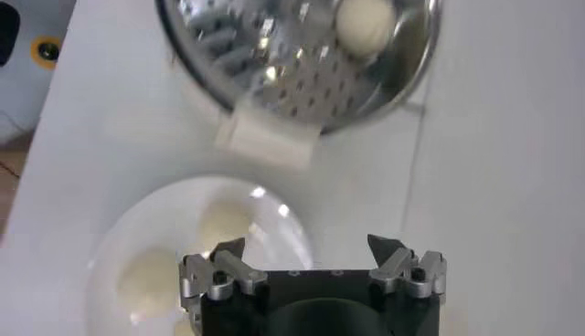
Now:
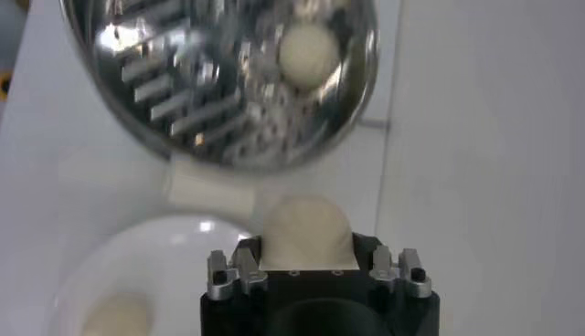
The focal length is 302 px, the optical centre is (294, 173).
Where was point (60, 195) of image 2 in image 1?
[105, 147]
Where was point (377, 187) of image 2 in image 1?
[408, 171]
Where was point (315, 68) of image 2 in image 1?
[373, 36]
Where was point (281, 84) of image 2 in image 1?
[336, 48]
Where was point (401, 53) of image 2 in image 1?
[441, 39]
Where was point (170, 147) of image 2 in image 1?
[233, 93]
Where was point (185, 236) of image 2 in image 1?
[221, 199]
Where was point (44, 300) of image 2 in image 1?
[84, 248]
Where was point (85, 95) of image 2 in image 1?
[135, 51]
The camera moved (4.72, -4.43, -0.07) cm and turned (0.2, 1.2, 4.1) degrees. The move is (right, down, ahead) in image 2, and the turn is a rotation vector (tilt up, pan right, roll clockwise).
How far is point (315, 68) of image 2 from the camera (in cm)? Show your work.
In image 1: (373, 36)
Lens distortion: small
With the camera's turn undone = (373, 36) rotated by (-0.2, -1.2, -4.1) degrees = (356, 33)
Parallax in x = 356 - 315 = 41 px
Pixels from centre = 356 - 294 = 62 px
Depth = (focal length * move right - pixels from centre * move ahead) / parallax = (302 * 4.72 - 62 * (-0.07)) / 41 = (1425.44 - (-4.34)) / 41 = 1429.78 / 41 = 34.9 cm
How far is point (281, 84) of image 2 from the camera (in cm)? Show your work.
In image 1: (336, 48)
Lens distortion: small
With the camera's turn undone = (336, 48) rotated by (-0.2, -1.2, -4.1) degrees = (321, 47)
Parallax in x = 321 - 281 = 40 px
Pixels from centre = 321 - 294 = 27 px
Depth = (focal length * move right - pixels from centre * move ahead) / parallax = (302 * 4.72 - 27 * (-0.07)) / 40 = (1425.44 - (-1.89)) / 40 = 1427.33 / 40 = 35.7 cm
